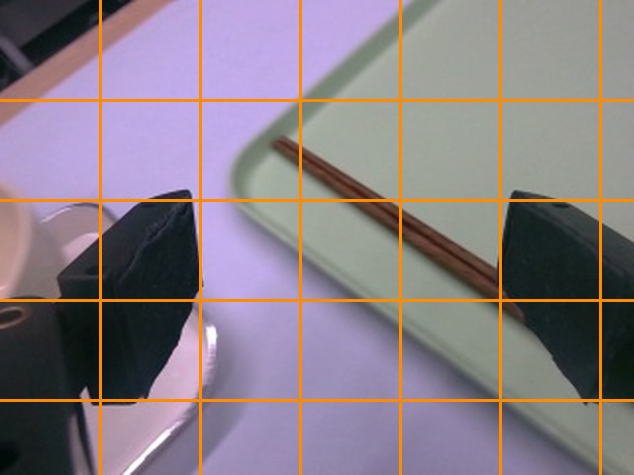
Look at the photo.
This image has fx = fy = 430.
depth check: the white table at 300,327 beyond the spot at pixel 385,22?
no

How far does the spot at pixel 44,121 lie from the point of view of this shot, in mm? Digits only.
331

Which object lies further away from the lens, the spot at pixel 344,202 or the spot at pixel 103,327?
spot at pixel 344,202

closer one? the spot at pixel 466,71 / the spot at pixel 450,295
spot at pixel 450,295

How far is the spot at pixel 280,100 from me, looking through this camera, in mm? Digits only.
281

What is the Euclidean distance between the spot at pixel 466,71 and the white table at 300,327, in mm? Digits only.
179

